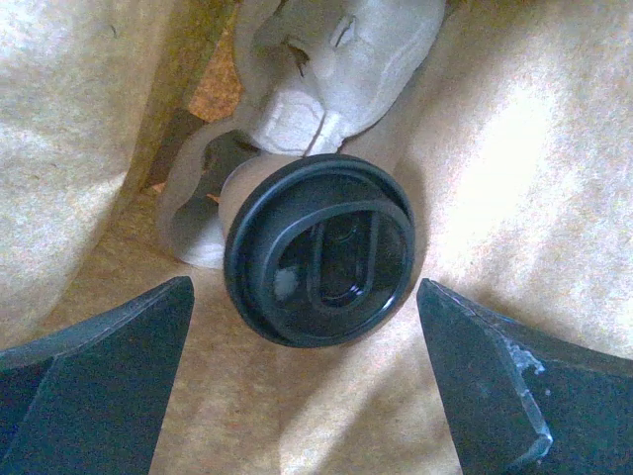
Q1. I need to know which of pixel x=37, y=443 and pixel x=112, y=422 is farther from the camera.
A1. Pixel x=112, y=422, by depth.

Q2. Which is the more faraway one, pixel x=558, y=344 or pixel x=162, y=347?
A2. Pixel x=162, y=347 is farther.

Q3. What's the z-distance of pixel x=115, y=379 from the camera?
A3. I'd say 9.2 cm.

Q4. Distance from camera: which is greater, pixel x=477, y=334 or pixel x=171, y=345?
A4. I think pixel x=171, y=345.

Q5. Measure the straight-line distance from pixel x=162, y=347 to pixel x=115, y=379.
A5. 2.9 cm or so.

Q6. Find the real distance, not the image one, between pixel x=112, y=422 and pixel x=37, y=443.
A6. Around 2.5 cm, point to point.

